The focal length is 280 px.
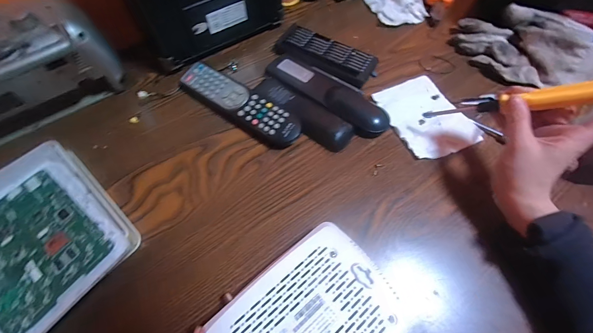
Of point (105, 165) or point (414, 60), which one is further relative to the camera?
point (414, 60)

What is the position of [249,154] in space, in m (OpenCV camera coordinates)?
(-0.061, -0.015, 0.361)

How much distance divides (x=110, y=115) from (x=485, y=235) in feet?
1.63

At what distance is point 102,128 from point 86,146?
0.03 m

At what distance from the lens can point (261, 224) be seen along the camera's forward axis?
1.066ft

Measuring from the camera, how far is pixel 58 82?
1.072ft

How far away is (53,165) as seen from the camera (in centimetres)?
32.0

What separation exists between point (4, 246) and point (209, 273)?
0.635 feet

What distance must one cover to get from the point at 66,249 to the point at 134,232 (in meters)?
0.06

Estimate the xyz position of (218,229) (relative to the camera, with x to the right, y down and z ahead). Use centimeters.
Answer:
(-9.0, 7.2, 31.7)

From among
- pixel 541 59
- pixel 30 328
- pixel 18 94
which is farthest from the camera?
pixel 541 59

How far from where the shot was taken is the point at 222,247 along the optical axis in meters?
0.31

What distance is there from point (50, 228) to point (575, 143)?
0.52 m

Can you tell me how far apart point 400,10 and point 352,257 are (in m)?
0.44

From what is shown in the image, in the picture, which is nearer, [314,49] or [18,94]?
[18,94]

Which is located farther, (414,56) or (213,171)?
(414,56)

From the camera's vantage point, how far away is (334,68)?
415mm

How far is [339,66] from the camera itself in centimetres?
41.6

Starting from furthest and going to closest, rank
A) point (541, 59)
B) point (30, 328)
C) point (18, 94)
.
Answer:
point (541, 59) → point (18, 94) → point (30, 328)

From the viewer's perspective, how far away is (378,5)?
0.49 metres

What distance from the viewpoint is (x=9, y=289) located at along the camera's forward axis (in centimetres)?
24.7

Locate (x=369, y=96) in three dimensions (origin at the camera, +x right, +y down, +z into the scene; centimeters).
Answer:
(10.5, -10.2, 39.8)

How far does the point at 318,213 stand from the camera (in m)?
0.33
